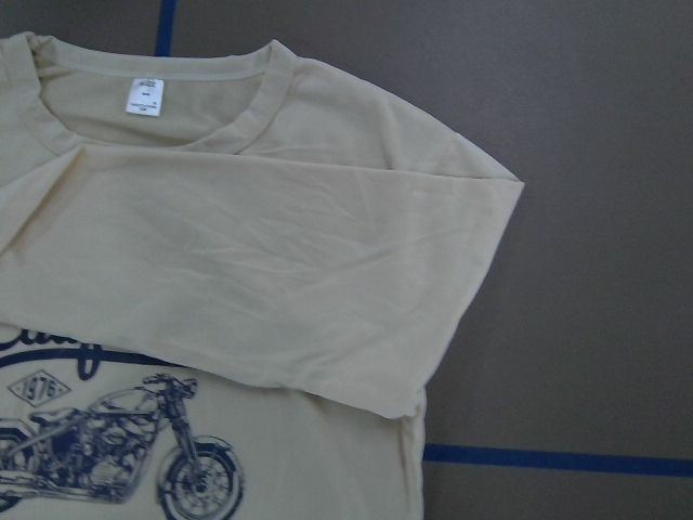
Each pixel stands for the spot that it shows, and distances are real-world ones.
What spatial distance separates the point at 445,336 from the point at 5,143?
12.28 inches

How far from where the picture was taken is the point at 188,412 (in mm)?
303

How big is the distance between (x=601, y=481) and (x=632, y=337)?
87 mm

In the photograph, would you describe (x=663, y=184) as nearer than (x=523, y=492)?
No

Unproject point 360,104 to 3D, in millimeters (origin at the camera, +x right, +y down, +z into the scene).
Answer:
(8, -100, 326)

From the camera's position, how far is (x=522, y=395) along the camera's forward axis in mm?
299

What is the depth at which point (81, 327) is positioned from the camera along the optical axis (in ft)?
1.021

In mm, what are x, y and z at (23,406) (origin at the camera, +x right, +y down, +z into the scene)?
(-198, 91, 305)

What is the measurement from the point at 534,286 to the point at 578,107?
120 mm

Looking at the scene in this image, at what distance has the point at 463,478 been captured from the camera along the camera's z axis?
0.294 meters

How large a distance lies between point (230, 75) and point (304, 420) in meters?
0.227

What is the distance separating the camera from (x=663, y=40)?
1.067 feet

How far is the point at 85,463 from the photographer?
299 mm

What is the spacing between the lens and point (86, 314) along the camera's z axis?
0.312m

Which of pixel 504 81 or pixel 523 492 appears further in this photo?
pixel 504 81

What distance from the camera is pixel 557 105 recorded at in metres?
0.322

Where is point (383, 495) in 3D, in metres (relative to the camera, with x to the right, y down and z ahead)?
(0.021, 0.139, 0.293)

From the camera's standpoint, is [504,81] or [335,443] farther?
[504,81]

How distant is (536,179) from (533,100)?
53 mm

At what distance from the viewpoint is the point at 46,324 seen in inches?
12.28

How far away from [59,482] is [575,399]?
312 mm
